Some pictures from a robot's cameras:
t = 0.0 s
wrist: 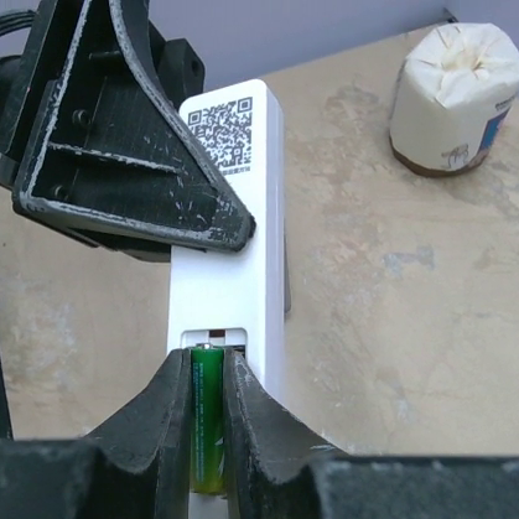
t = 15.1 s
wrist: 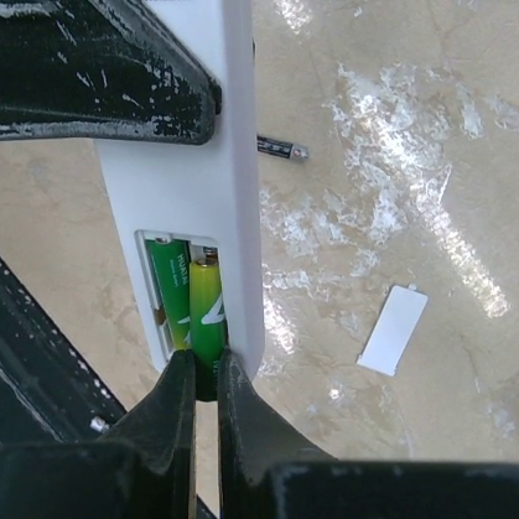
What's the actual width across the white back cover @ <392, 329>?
Roughly 2.5 cm.
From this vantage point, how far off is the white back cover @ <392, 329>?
Roughly 32.6 cm.
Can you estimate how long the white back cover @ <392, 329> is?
Roughly 6.2 cm.
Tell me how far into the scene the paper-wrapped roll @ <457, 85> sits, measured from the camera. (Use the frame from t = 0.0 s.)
Roughly 47.6 cm.
